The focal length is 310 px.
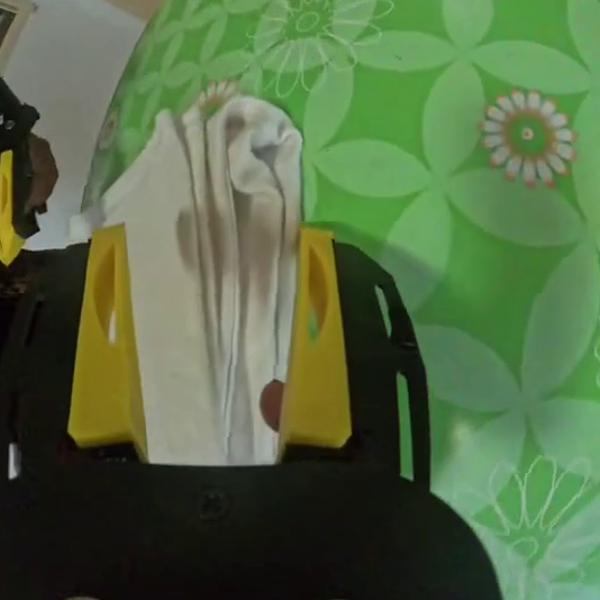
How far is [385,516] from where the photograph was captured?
51 mm

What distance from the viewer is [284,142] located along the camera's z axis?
174mm

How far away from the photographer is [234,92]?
0.663 ft

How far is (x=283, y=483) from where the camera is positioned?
5.2 centimetres

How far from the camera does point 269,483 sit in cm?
5.1

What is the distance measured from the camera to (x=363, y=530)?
4.9 cm

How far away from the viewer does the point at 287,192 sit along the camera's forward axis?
175 mm

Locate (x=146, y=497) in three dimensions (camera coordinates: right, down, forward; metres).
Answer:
(-0.024, 0.035, 0.044)

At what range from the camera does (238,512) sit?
4.6 centimetres

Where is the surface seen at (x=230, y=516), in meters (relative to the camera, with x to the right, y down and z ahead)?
(-0.009, 0.037, 0.046)

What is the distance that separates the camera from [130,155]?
0.928 ft

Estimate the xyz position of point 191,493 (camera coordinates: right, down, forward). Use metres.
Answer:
(-0.017, 0.034, 0.046)

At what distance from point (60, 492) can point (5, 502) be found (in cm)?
1.2
